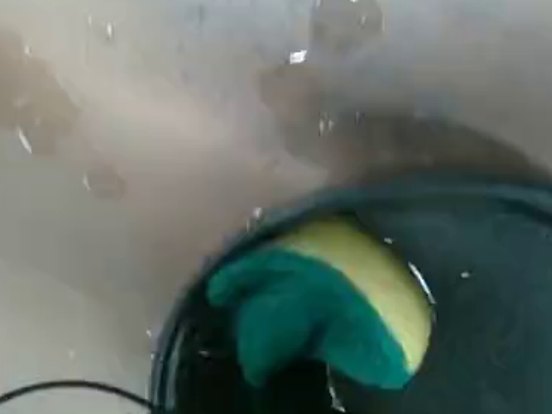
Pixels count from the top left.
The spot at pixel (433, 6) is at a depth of 14cm.
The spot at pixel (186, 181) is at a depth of 17cm.
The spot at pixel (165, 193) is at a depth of 17cm.
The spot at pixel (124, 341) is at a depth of 20cm.
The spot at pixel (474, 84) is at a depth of 14cm.
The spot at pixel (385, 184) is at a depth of 15cm.
